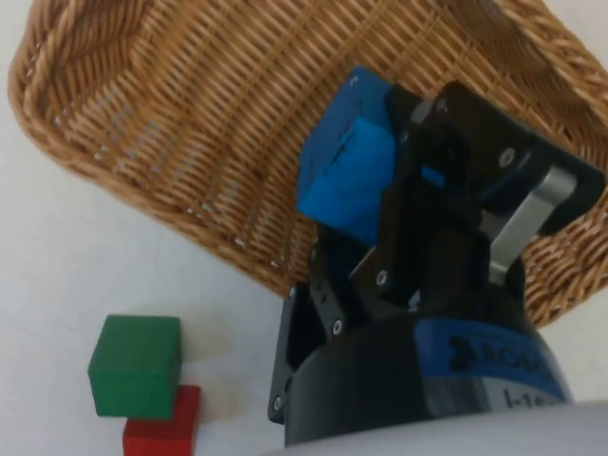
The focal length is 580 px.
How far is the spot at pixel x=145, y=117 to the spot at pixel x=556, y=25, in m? 0.20 meters
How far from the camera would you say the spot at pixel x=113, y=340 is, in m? 0.39 meters
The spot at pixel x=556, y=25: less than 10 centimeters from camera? no
